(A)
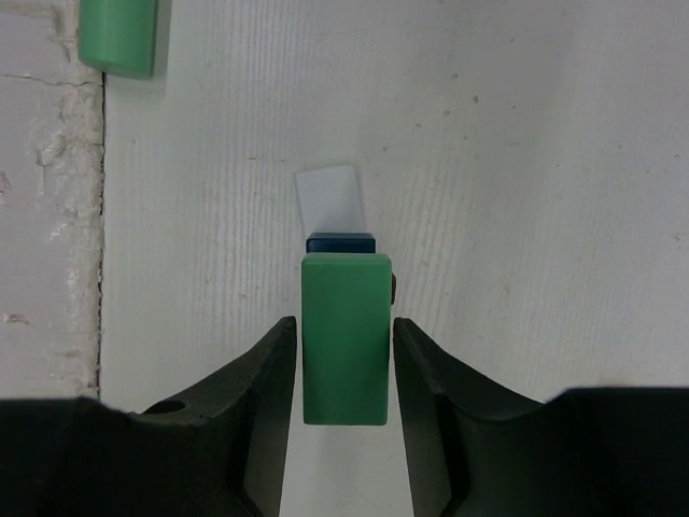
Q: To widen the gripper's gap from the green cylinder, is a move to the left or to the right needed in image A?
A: Right.
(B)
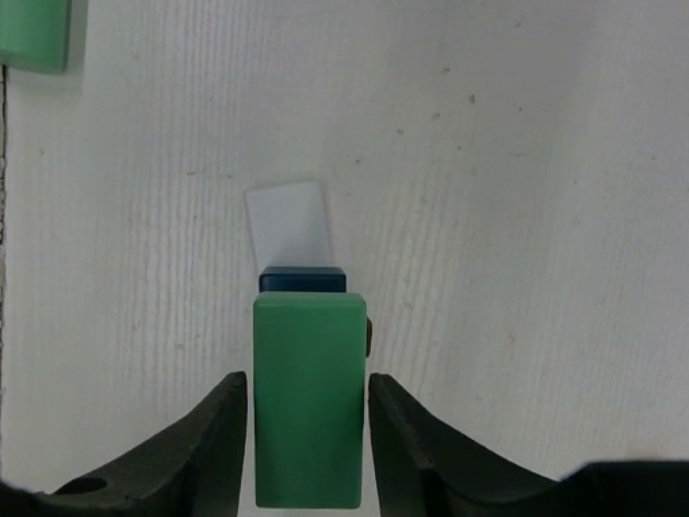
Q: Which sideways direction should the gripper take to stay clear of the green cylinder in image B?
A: Right.
